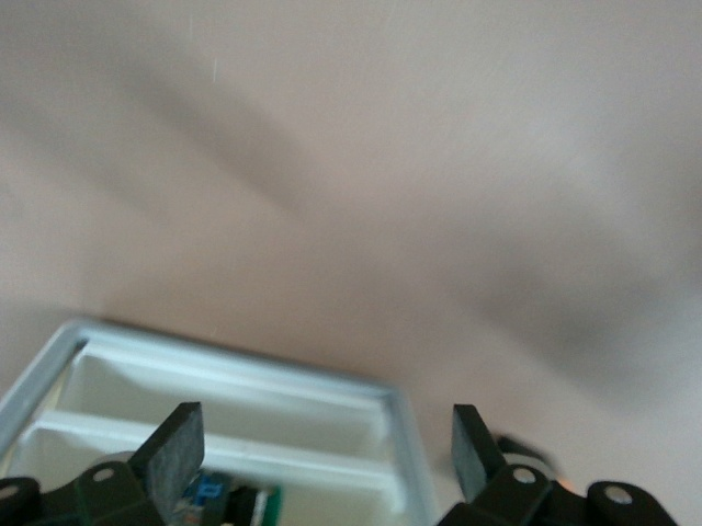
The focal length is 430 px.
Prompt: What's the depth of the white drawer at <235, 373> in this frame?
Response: approximately 35.1 cm

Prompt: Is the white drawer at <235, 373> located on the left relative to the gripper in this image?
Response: yes

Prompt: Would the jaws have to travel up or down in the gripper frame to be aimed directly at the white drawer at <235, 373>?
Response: down

